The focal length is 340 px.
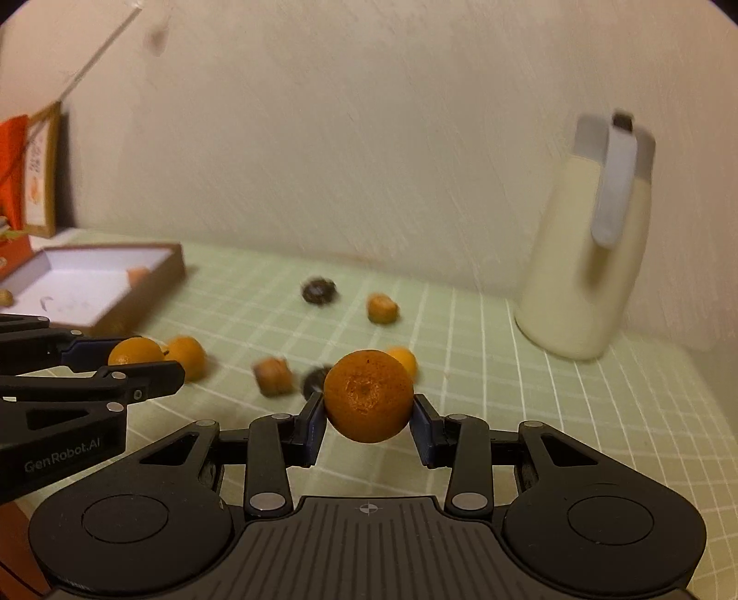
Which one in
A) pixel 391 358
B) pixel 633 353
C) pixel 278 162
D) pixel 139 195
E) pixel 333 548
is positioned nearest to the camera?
pixel 333 548

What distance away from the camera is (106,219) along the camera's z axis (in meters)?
0.59

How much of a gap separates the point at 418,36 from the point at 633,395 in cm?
51.1

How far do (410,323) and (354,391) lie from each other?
262 mm

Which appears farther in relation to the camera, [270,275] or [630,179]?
[270,275]

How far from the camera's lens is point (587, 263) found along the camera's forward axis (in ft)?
0.96

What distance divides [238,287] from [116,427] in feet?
1.13

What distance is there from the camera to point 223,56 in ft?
1.27

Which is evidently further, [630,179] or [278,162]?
[278,162]

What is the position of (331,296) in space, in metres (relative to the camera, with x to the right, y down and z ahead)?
(-0.045, -0.024, 0.401)

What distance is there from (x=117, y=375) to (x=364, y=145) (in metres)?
0.41

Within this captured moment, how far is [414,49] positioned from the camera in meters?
0.34

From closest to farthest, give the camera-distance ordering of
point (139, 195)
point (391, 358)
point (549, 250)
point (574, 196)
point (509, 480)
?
point (391, 358)
point (509, 480)
point (574, 196)
point (549, 250)
point (139, 195)

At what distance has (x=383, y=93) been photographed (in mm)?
385

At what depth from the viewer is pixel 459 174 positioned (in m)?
0.42

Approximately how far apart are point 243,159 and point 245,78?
0.437ft

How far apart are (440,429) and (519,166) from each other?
40.8cm

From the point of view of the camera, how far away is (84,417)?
0.268 ft

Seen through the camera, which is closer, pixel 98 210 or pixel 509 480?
pixel 509 480

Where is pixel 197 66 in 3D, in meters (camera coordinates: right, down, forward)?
(-0.285, -0.412, 0.400)

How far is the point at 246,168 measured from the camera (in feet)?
1.57

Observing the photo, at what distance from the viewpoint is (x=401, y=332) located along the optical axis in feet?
1.21

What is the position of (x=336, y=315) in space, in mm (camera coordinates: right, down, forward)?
(-37, -2, 383)
